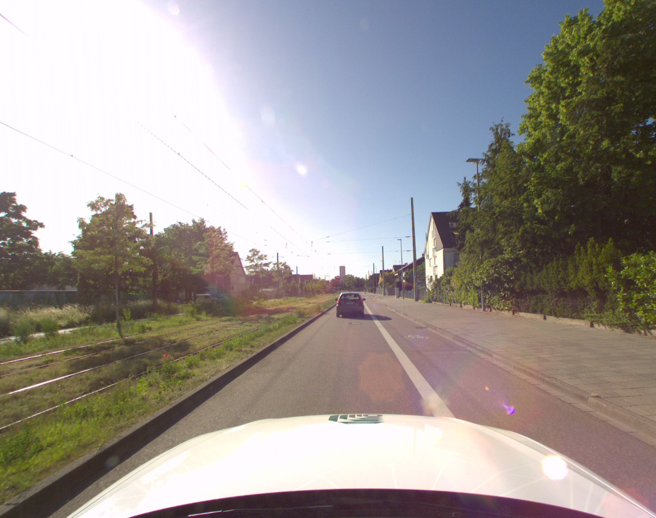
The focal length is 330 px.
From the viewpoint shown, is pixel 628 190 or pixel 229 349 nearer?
pixel 229 349

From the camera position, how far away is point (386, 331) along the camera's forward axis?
12.2m

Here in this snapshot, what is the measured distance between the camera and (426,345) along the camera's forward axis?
28.7 feet

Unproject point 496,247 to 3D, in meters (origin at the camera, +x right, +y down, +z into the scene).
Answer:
(8.43, -0.53, 15.92)

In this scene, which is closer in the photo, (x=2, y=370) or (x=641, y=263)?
(x=2, y=370)

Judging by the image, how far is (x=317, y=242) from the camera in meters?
39.3

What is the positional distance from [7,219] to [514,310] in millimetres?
32592

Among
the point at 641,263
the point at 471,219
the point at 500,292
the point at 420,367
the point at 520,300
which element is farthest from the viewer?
the point at 471,219

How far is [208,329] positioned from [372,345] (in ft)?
25.7

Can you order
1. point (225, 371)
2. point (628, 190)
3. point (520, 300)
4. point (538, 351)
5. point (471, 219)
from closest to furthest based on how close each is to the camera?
point (225, 371), point (538, 351), point (628, 190), point (520, 300), point (471, 219)

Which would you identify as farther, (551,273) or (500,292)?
(500,292)

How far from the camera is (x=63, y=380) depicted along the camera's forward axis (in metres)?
6.15

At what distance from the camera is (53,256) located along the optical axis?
67.5 meters

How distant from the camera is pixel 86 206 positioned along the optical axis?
14.5 meters

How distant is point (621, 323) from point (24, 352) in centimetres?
1693

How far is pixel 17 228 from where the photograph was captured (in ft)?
83.0

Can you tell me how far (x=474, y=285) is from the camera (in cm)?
1853

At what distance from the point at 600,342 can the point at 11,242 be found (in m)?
36.2

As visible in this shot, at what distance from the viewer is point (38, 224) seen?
27181 millimetres

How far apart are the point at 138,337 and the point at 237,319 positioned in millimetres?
7489

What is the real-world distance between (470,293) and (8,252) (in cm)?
3140

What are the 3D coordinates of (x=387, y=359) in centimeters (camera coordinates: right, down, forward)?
(137, 224, 718)

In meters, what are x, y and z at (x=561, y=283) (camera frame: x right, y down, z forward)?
(8.00, 0.81, 10.68)
